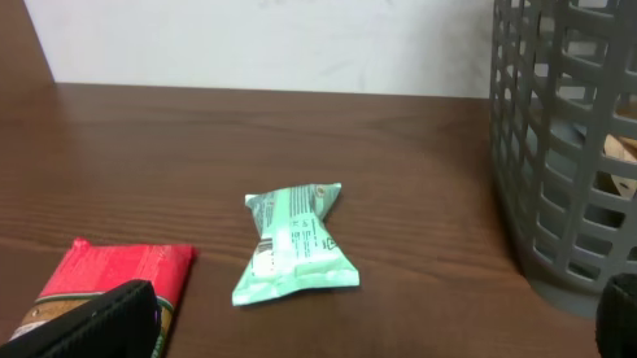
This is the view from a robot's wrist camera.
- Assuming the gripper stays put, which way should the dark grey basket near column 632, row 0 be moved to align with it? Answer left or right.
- left
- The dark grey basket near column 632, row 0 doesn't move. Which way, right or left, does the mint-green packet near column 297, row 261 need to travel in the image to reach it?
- right
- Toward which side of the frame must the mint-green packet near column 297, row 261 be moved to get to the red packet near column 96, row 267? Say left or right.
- left
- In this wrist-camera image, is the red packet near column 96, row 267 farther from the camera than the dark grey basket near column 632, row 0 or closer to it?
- farther
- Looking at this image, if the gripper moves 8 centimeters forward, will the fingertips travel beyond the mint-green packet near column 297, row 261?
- no
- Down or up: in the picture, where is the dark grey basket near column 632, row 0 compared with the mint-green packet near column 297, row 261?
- up
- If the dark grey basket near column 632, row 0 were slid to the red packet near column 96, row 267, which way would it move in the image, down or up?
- down
